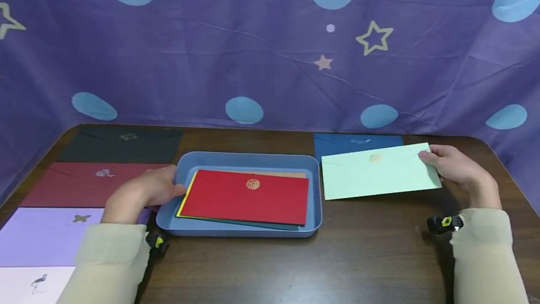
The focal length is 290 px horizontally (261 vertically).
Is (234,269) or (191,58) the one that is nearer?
(234,269)

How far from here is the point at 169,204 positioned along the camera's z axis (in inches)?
20.61

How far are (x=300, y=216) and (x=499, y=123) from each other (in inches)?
21.48

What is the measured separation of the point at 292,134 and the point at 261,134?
0.077 m

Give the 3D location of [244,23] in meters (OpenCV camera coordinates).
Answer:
(-0.043, -0.245, 0.511)

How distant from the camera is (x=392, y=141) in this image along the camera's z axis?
693mm

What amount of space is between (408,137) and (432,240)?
0.354 metres

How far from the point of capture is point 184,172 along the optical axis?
1.900 feet

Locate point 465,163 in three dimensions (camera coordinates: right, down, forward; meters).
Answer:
(0.329, 0.021, 0.451)

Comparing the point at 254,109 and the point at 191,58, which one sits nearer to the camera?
the point at 191,58

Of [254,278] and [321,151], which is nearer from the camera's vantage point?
[254,278]

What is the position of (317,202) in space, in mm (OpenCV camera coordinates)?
(91, 107, 549)

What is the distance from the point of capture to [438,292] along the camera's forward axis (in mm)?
427

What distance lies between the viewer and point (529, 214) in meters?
0.521

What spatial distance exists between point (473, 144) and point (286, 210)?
54.9cm

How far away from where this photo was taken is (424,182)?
518mm

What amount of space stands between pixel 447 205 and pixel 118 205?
1.870ft

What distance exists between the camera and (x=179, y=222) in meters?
0.518

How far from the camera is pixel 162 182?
48.0cm

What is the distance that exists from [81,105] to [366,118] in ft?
2.037

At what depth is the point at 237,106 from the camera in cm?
66.6
